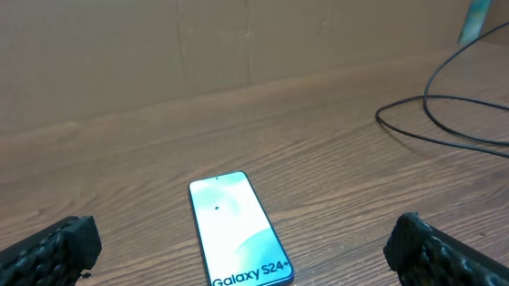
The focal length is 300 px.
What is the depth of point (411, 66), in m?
0.713
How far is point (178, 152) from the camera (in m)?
0.452
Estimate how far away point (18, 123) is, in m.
0.542
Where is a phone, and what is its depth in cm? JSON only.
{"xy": [247, 264], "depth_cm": 26.8}
